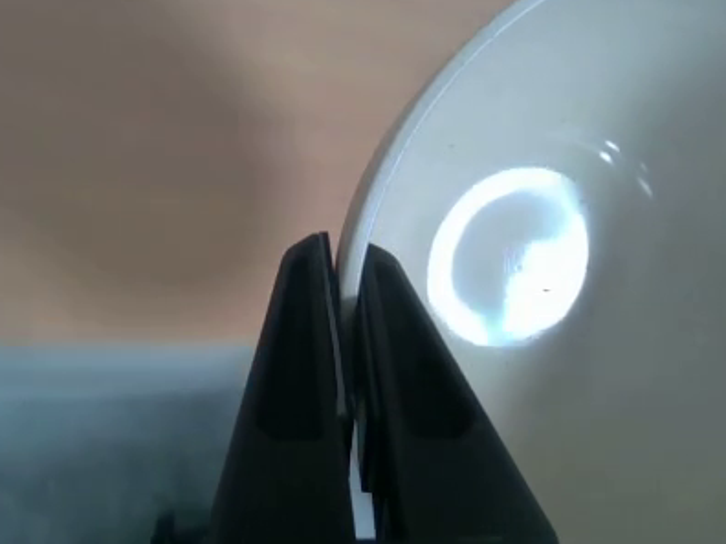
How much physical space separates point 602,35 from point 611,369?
3.44 inches

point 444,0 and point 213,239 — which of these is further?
point 444,0

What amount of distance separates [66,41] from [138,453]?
829 millimetres

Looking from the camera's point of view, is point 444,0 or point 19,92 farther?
point 444,0

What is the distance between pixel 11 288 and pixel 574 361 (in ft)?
0.562

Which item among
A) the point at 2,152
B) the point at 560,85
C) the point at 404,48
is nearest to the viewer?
the point at 560,85

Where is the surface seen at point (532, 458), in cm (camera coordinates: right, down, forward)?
(4.4, 5.0, 16.3)

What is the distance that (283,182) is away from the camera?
0.247m

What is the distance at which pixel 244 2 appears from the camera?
0.267 meters

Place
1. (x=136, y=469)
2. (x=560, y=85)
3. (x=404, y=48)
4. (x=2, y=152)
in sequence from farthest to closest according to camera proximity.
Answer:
(x=136, y=469), (x=404, y=48), (x=2, y=152), (x=560, y=85)

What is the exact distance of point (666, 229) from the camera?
170 mm

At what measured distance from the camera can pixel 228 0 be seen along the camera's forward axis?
0.862 feet

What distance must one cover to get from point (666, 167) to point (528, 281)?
0.044 metres

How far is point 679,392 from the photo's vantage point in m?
0.166

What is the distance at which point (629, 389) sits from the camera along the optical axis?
169 mm

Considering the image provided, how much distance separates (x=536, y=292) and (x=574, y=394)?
30 mm

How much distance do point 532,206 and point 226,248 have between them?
0.113 m

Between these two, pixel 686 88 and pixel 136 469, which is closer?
pixel 686 88

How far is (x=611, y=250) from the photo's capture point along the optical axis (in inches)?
6.83

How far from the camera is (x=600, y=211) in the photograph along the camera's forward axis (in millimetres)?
170

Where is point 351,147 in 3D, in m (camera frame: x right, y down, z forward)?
(-0.006, -0.056, 0.272)

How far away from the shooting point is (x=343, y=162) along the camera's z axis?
267 millimetres

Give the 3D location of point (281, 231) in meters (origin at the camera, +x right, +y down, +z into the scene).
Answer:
(-0.033, -0.016, 0.239)
